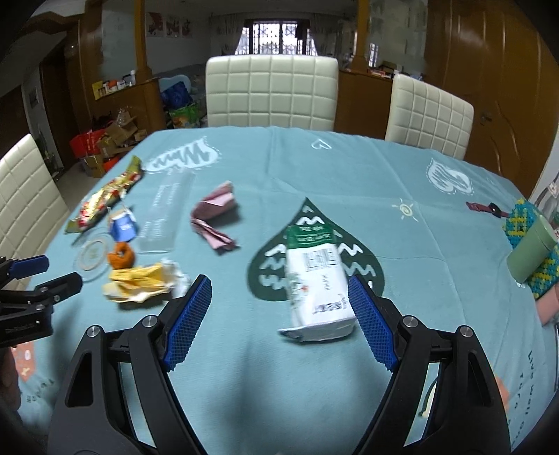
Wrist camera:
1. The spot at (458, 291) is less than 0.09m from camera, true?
no
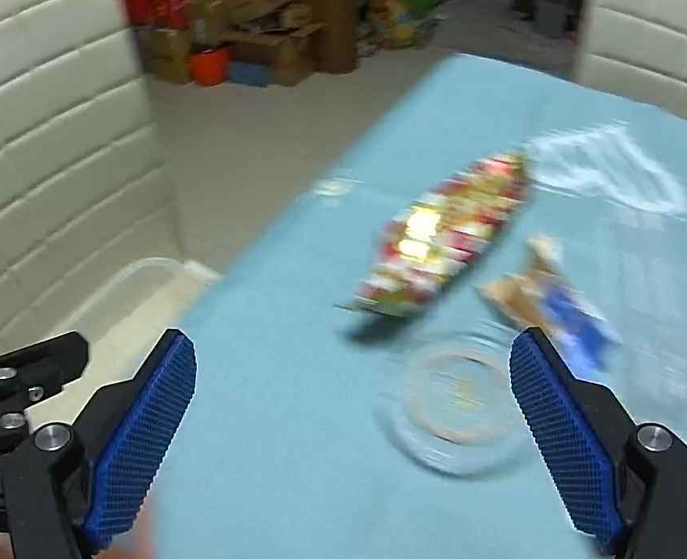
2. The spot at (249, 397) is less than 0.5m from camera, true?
yes
